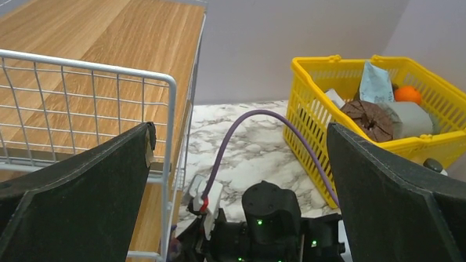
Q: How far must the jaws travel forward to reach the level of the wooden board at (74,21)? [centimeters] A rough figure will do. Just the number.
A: 18
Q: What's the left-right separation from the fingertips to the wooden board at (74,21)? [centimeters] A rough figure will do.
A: left: 18
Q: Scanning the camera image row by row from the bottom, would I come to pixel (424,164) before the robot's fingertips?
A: yes
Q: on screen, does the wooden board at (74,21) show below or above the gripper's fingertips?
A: above
